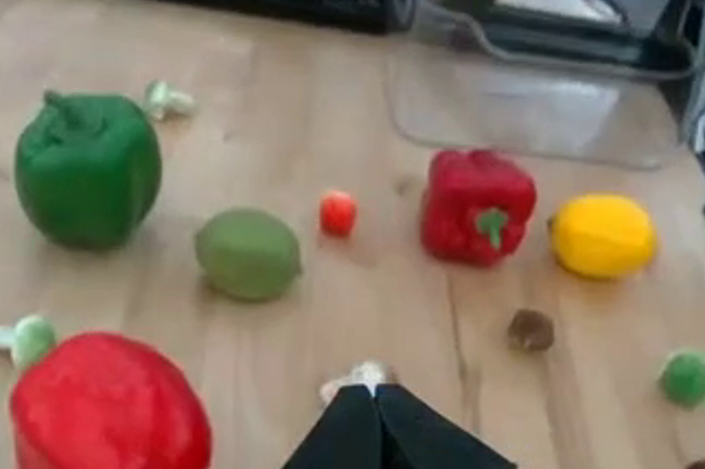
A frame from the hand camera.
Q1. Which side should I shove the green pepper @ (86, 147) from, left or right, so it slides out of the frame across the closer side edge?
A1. Right

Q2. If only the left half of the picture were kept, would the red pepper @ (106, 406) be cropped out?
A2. No

